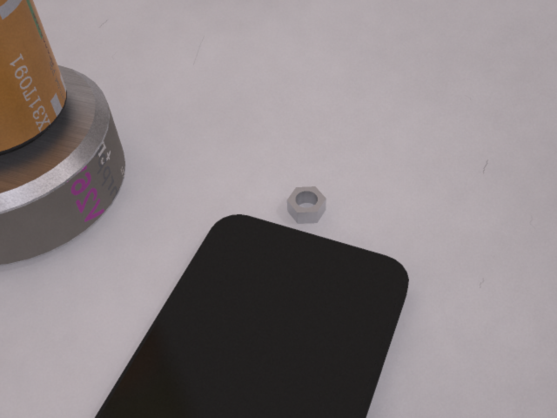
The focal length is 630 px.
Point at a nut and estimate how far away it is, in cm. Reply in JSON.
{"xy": [303, 198], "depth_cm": 24.1}
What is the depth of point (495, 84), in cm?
28.5
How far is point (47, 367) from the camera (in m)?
0.202
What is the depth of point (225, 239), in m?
0.222
